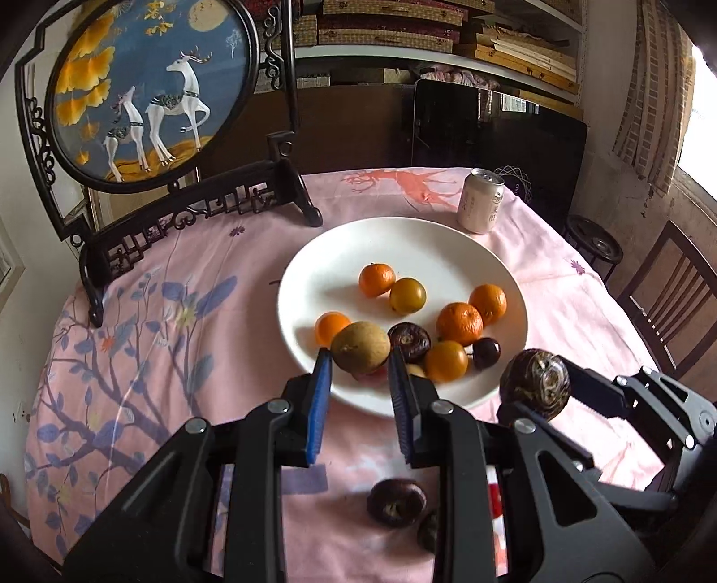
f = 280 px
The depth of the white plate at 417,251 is 34.9 centimetres.
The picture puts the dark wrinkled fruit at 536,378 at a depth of 10.1 centimetres.
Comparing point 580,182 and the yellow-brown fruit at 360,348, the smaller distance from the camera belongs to the yellow-brown fruit at 360,348.
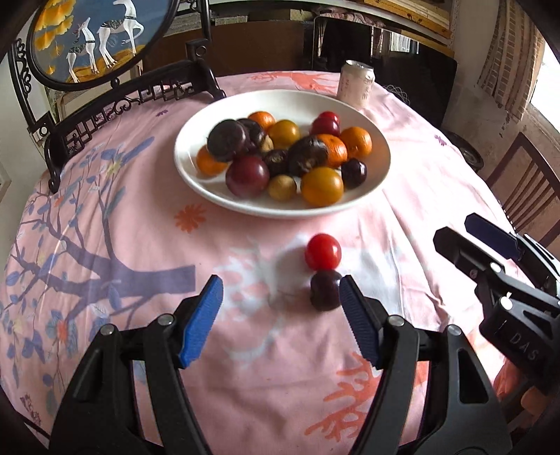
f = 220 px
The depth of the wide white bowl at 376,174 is 20.9 centimetres.
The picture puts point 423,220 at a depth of 20.3 centimetres.
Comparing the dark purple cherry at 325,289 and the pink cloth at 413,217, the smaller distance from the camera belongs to the dark purple cherry.
